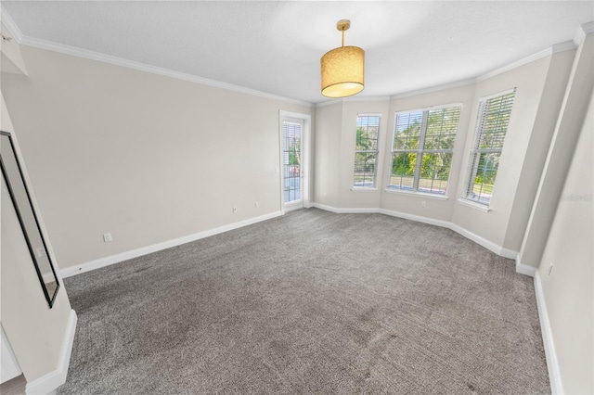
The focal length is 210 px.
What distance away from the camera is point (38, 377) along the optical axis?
124 cm

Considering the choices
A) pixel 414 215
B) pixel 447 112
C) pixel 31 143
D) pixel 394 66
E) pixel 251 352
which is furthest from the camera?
pixel 414 215

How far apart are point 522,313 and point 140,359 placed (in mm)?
3265

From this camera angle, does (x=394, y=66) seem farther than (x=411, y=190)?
No

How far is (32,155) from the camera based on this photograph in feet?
7.02

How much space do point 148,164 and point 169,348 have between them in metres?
2.35

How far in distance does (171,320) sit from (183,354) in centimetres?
42

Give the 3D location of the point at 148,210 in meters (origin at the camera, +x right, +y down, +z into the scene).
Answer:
(-2.15, 0.18, 2.96)

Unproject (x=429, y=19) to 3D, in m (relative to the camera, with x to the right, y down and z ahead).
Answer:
(1.18, -1.58, 1.83)

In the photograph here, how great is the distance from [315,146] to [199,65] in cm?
306

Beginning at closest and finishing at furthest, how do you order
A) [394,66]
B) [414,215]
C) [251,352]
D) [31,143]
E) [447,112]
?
[251,352] < [31,143] < [394,66] < [447,112] < [414,215]

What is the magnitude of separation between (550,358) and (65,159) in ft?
15.5

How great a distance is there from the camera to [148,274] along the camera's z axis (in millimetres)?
2520

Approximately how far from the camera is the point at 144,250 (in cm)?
298

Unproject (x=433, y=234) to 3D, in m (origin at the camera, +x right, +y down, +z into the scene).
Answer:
(2.46, 0.66, 3.69)

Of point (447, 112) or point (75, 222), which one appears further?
point (447, 112)

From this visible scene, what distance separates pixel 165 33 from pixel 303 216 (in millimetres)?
3726

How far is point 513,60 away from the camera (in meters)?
2.68

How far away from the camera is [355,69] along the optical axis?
182cm

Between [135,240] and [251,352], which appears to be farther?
[135,240]

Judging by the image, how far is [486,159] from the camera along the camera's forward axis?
10.6 feet

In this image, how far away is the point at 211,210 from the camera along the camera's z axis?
3631 mm

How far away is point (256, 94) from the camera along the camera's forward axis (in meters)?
3.88
